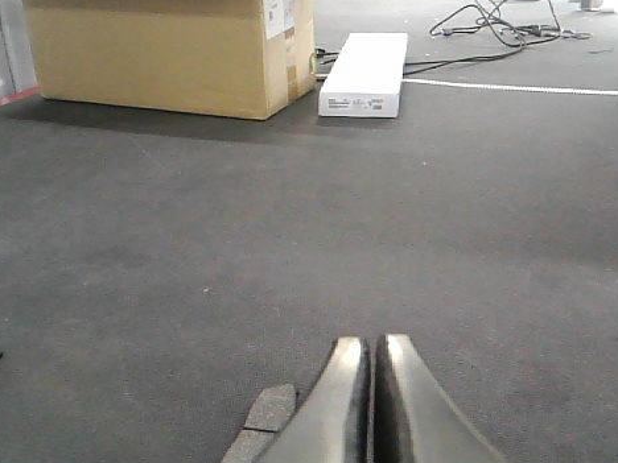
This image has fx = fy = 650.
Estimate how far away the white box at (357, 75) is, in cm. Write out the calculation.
True size ≈ 13.5 cm
Edges: (329, 75), (402, 75)
Size in pixels = 402 − 329 = 73 px
Distance = focal length × true size / size in pixels = 650 × 13.5 / 73 = 120.2 cm
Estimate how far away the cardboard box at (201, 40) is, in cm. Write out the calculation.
True size ≈ 50.2 cm
Edges: (29, 33), (313, 45)
Size in pixels = √((313 − 29)² + (45 − 33)²) = 284 px
Distance = focal length × true size / size in pixels = 650 × 50.2 / 284 = 114.9 cm
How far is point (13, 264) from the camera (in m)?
0.671
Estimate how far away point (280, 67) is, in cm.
115.0
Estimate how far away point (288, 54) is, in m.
1.174
